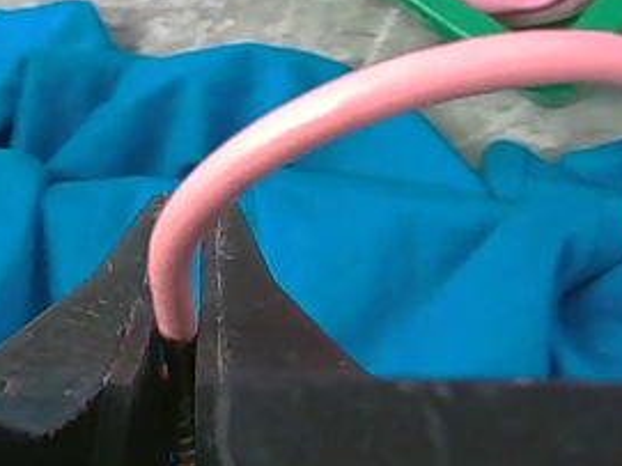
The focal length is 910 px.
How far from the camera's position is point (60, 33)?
1.205 ft

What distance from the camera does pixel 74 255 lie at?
0.941 feet

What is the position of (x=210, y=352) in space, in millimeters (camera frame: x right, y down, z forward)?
(-10, 11, 87)

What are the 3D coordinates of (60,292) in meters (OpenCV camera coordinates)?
(-0.080, 0.019, 0.288)

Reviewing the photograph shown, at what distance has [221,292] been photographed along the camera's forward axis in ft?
0.335

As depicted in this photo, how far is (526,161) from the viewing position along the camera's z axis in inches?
11.93

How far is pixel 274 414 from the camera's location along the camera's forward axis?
34mm

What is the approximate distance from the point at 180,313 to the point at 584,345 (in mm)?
193

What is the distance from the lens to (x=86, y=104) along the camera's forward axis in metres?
0.336

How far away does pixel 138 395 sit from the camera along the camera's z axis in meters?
0.076

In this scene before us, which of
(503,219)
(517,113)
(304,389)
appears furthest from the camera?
(517,113)

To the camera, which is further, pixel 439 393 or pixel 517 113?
pixel 517 113

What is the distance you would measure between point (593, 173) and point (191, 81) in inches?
5.39

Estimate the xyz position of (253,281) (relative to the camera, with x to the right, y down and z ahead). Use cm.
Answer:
(-0.7, 0.5, 10.7)

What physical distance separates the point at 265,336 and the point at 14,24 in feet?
1.110

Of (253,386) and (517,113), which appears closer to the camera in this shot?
(253,386)

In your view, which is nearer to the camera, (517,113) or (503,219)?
(503,219)

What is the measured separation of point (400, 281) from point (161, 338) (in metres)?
0.183

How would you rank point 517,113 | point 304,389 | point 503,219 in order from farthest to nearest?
point 517,113 → point 503,219 → point 304,389

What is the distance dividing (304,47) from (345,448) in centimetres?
34.6

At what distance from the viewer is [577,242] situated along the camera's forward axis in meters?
0.265

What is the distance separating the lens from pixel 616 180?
29.1 centimetres

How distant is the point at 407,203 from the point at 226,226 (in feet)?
0.521
